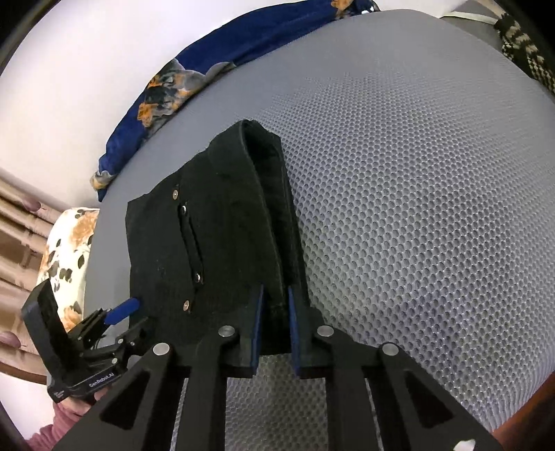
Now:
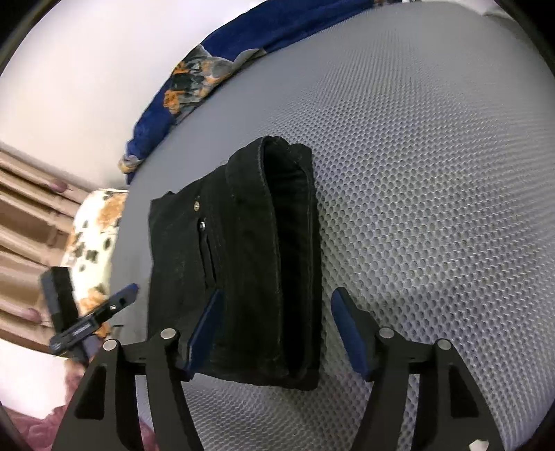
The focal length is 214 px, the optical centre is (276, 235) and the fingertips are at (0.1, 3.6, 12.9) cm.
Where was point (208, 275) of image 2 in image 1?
[193, 259]
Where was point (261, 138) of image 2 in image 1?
[239, 122]
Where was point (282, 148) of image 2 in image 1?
[258, 130]
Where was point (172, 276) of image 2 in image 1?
[153, 274]
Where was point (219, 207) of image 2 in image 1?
[201, 187]
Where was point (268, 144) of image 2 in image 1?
[247, 126]
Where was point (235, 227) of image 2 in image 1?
[221, 202]
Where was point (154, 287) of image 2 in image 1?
[134, 289]
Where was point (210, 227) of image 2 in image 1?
[192, 209]
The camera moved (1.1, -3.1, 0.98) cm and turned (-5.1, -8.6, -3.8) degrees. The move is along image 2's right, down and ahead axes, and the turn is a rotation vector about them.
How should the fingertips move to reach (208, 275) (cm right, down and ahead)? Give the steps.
Same point in image 1: (193, 259)
Lens distortion: small
Corrected for the turn = (193, 259) rotated by (5.1, 8.6, 3.8) degrees = (228, 235)
Shift in y = 235 - 275 = -40 px
Pixels from centre = 235 - 235 = 0 px
Depth = (focal length × move down - pixels from centre × move ahead) / shift = (214 × (-3.1) - 0 × 0.98) / (-40) = (-663.4 - 0) / (-40) = -663.4 / (-40) = 16.6 cm
Right of the camera ≈ -5.5 cm
Down from the camera ≈ 3.3 cm
Offset = (right, down, depth) - fingertips = (-5.5, 3.3, 16.6) - (0.1, 3.6, 12.9) = (-5.6, -0.3, 3.7) cm
Would the fingertips close on that exact spot? no
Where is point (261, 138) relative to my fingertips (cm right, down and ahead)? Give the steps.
Same point in image 1: (239, 122)
Lens distortion: too large to triangulate
Depth by eye ≈ 13.1 cm
Right of the camera ≈ -1.0 cm
Down from the camera ≈ -6.4 cm
Offset = (right, down, depth) - fingertips = (-1.0, -6.4, 13.1) - (0.1, 3.6, 12.9) = (-1.1, -10.0, 0.2) cm
Would the fingertips close on that exact spot? no
